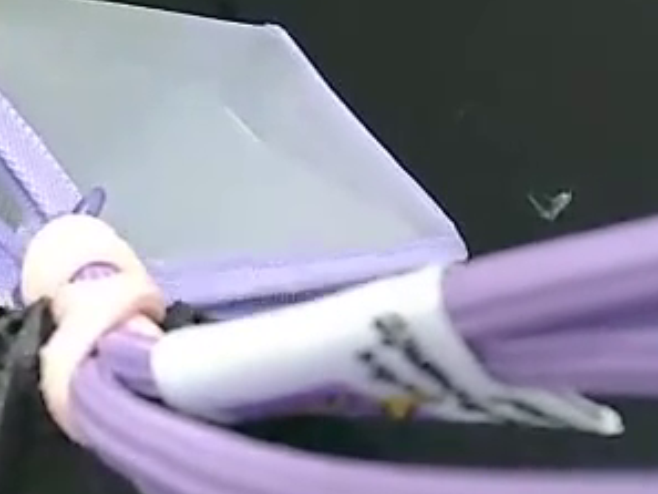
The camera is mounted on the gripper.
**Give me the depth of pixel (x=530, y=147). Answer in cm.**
46

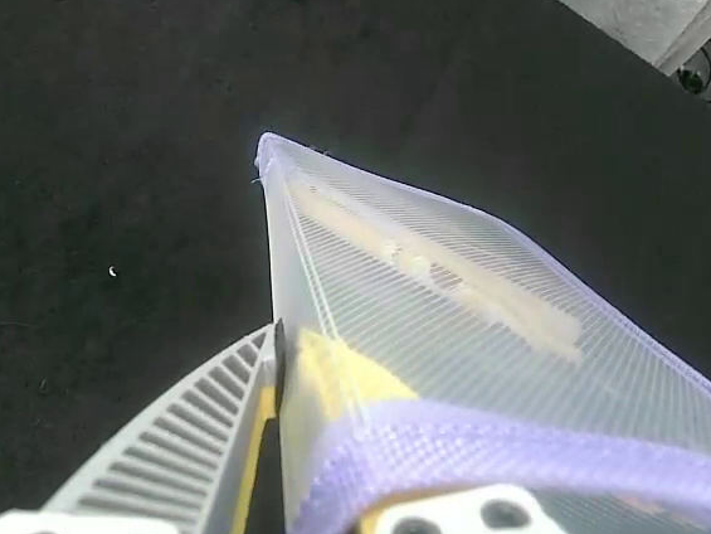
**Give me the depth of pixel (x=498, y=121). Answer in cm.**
30

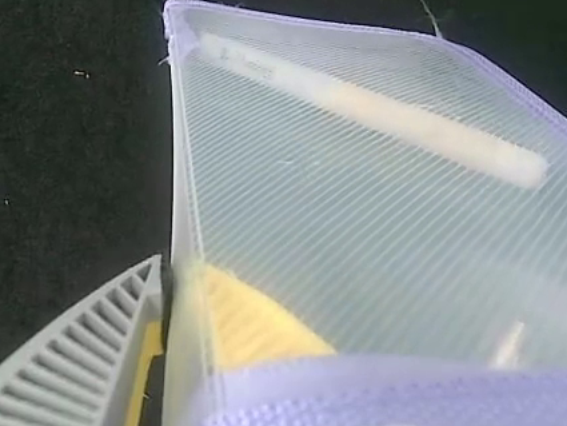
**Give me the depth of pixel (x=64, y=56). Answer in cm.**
24

